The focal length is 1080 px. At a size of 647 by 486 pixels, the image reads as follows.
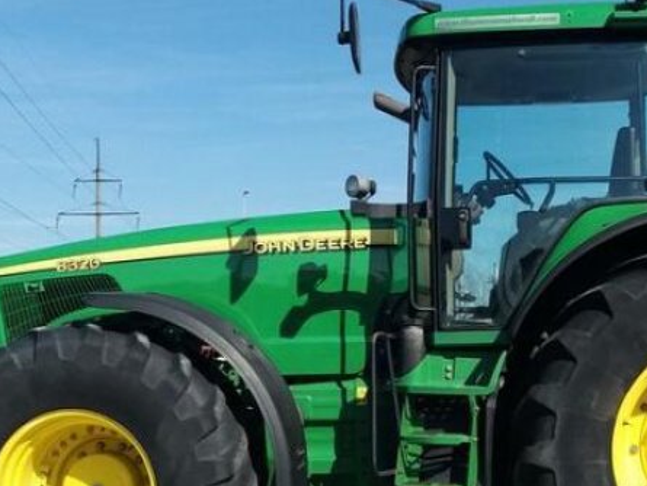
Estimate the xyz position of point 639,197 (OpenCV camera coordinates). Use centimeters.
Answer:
(140, -20, 471)

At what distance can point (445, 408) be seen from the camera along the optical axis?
4.54 meters

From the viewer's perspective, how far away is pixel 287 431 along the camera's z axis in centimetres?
459

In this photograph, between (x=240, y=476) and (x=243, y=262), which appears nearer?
(x=240, y=476)

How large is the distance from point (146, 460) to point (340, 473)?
922mm

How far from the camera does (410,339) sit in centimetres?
465

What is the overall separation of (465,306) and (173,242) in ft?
4.91

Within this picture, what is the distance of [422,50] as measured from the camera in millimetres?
4940

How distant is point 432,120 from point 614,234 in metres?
1.06

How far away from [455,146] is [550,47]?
603mm

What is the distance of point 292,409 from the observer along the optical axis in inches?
185

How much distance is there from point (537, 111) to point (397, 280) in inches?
39.6

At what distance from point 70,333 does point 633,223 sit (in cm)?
238

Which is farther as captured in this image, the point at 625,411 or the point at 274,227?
the point at 274,227

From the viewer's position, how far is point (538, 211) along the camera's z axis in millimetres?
4859

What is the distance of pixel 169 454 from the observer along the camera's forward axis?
4.38 metres

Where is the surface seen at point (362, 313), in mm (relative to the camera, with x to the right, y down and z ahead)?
(189, 335, 5099)

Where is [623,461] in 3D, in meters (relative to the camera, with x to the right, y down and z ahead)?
(1.20, 0.87, 4.19)

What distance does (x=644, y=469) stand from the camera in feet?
14.0

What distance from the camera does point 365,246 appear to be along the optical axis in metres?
5.15

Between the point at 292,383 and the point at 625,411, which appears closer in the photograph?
the point at 625,411
